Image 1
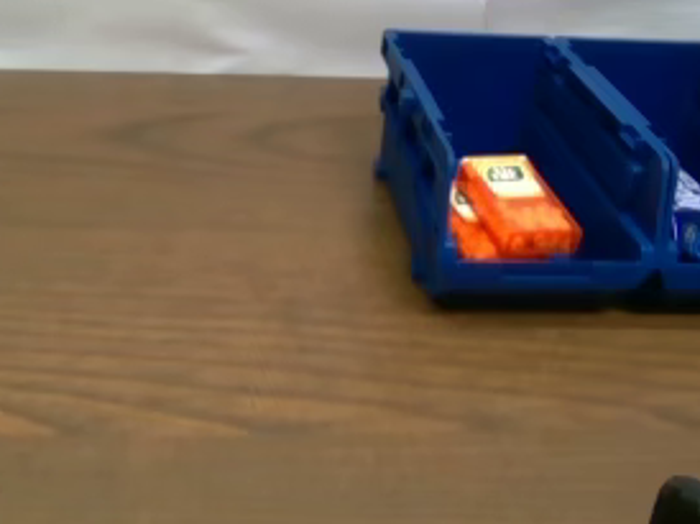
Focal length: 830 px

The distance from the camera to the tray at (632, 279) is 36.9 centimeters.
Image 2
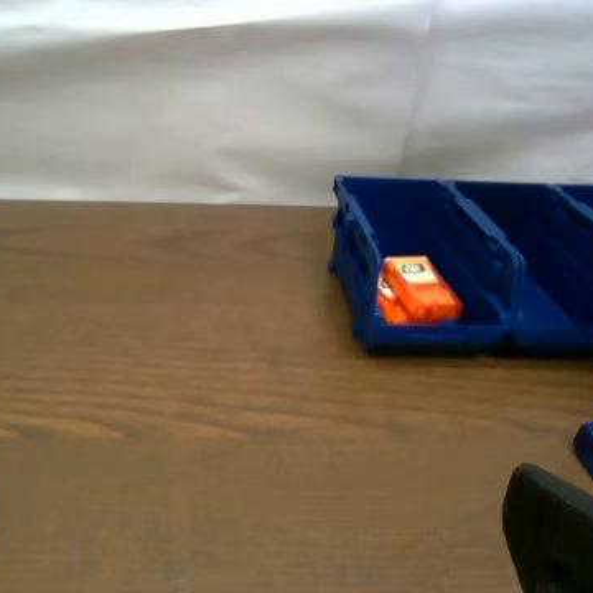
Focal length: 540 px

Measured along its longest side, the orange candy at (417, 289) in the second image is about 6.0 centimeters.
